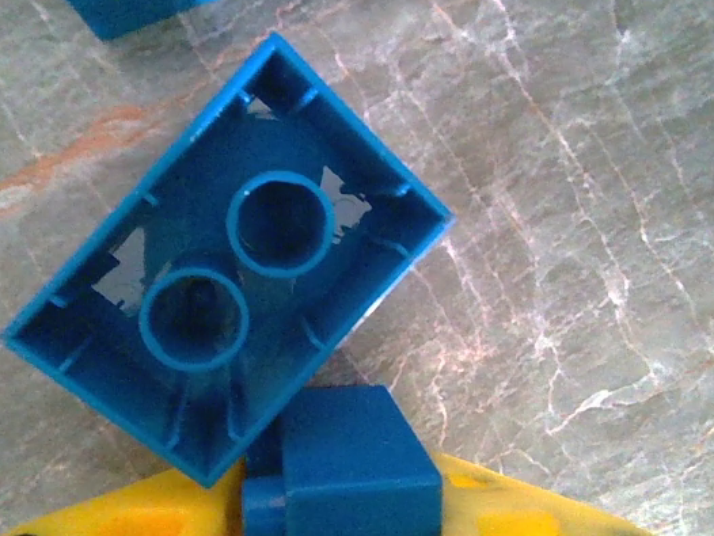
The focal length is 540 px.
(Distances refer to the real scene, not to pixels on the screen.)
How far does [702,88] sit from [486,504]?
86mm

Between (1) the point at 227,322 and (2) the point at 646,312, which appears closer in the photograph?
(1) the point at 227,322

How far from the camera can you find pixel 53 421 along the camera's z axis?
83 mm

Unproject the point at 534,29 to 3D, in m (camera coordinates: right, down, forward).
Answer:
(0.030, -0.040, 0.093)

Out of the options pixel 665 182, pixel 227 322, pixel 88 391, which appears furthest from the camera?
pixel 665 182

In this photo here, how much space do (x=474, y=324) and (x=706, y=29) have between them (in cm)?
6.8

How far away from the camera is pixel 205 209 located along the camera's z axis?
0.266ft

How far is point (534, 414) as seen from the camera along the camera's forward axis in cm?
10.4

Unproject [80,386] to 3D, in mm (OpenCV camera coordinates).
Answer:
(-33, 14, 62)

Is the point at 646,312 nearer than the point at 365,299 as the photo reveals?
No

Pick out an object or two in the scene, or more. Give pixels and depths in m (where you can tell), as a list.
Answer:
- small blue lego (357, 487): 0.062 m
- bench (608, 230): 0.102 m
- upturned blue lego (228, 318)

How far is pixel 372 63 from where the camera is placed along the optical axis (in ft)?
0.29

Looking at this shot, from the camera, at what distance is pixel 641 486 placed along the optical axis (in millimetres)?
113

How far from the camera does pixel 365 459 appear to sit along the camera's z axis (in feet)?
0.22

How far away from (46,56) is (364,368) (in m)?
0.07

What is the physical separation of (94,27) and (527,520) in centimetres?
8.8

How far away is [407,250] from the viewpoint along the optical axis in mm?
69

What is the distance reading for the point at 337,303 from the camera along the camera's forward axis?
0.08 metres
